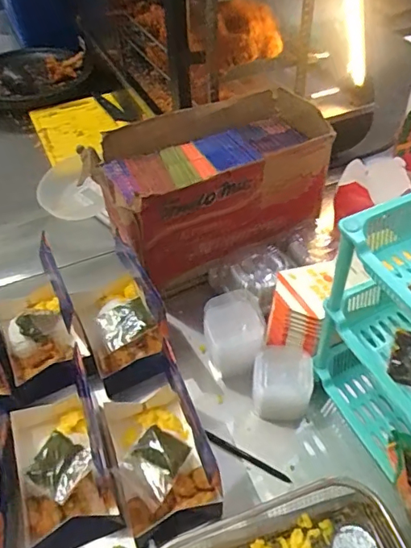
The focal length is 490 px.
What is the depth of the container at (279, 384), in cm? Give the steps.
Edges: (282, 346), (282, 423)
Physical size ~ 11.2 cm
Size in the image = 423 - 346 = 77 px
Depth = focal length * physical size / size in the image = 490 * 11.2 / 77 = 71.3 cm
